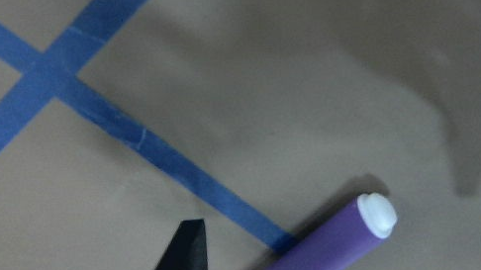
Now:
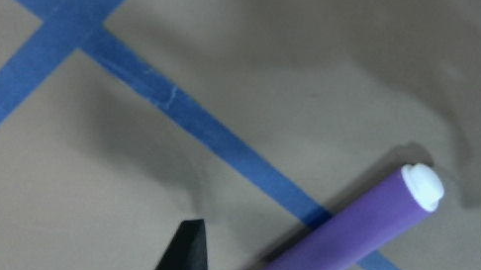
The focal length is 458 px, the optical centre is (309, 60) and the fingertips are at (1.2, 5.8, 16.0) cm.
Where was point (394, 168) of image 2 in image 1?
[352, 197]
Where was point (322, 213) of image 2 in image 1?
[290, 238]
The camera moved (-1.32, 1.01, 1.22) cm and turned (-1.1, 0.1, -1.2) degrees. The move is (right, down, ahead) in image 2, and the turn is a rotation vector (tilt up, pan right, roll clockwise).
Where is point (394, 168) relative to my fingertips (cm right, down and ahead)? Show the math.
In image 1: (352, 197)
Lens distortion: small
Corrected for the turn = (352, 197) rotated by (1.1, -0.1, 1.2) degrees = (348, 188)
Disparity in x = 348 - 394 = -46 px
Pixels from centre = 348 - 309 = 39 px
Depth = (focal length * move right - pixels from centre * move ahead) / disparity = (458 * (-1.32) - 39 * 1.22) / (-46) = (-604.56 - 47.58) / (-46) = -652.14 / (-46) = 14.2 cm
Right of the camera = (x - centre x) * depth / focal length = (394 - 309) * 14.2 / 458 = 2.6 cm
Down from the camera = (y - centre y) * depth / focal length = (168 - 60) * 14.2 / 458 = 3.3 cm
Offset = (right, down, depth) - fingertips = (2.6, 3.3, 14.2) - (1.2, 5.8, 16.0) = (1.4, -2.5, -1.8) cm
Between the fingers? no
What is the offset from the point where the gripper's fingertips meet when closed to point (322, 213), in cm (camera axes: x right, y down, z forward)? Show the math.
In image 1: (290, 238)
Lens distortion: small
Corrected for the turn = (290, 238) rotated by (1.1, -0.1, 1.2) degrees = (286, 228)
Disparity in x = 286 - 322 = -36 px
Pixels from centre = 286 - 309 = -23 px
Depth = (focal length * move right - pixels from centre * move ahead) / disparity = (458 * (-1.32) - (-23) * 1.22) / (-36) = (-604.56 - (-28.06)) / (-36) = -576.5 / (-36) = 16.0 cm
Right of the camera = (x - centre x) * depth / focal length = (322 - 309) * 16.0 / 458 = 0.5 cm
Down from the camera = (y - centre y) * depth / focal length = (213 - 60) * 16.0 / 458 = 5.3 cm
Offset = (right, down, depth) - fingertips = (0.5, 5.3, 16.0) - (1.2, 5.8, 16.0) = (-0.7, -0.5, 0.0) cm
Between the fingers? yes
